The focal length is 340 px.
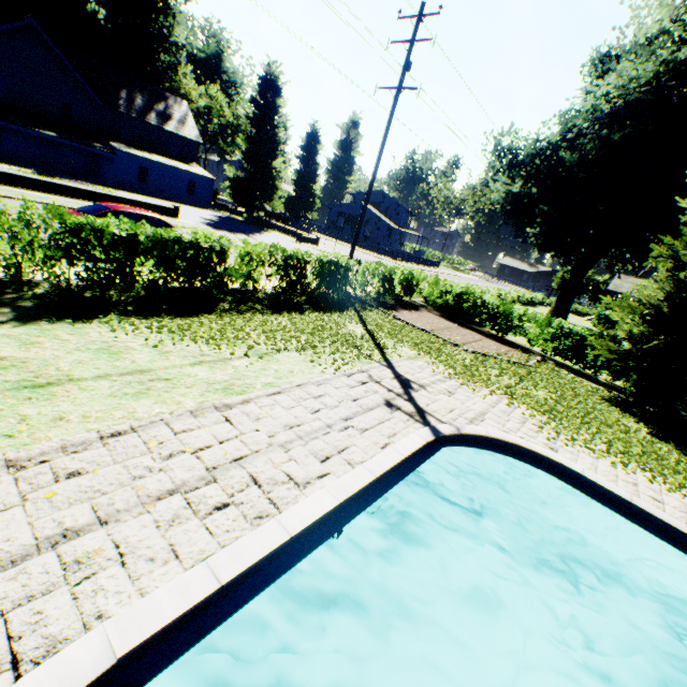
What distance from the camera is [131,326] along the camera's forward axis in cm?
728

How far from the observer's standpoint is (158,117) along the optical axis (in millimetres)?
38406

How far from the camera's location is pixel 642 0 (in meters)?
19.9

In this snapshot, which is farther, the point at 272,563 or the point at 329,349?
the point at 329,349

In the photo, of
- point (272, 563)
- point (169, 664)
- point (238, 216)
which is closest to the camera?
point (169, 664)

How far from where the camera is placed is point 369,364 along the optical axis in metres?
9.17

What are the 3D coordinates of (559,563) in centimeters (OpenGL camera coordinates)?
(458, -465, -727)

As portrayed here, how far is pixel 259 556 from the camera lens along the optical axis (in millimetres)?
3412

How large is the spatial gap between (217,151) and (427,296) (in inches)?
3112

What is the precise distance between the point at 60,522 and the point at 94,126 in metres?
44.6

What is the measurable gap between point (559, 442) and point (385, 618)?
532 cm

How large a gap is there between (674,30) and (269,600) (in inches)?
1326

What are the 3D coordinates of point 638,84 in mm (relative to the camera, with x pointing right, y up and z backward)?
(17786, 15648, -20734)

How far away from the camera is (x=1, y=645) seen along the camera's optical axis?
7.75ft

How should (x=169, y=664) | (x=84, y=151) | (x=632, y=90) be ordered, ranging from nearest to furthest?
1. (x=169, y=664)
2. (x=632, y=90)
3. (x=84, y=151)

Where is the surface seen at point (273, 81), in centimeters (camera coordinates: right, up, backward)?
(-704, 2629, -3441)

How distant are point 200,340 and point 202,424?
305 centimetres

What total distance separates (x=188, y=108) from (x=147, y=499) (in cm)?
5279

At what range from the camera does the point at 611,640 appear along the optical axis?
6.82 m

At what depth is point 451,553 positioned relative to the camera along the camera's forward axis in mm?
7926

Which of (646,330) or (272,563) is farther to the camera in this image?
(646,330)

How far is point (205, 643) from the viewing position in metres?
3.41

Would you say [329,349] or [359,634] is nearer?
[359,634]
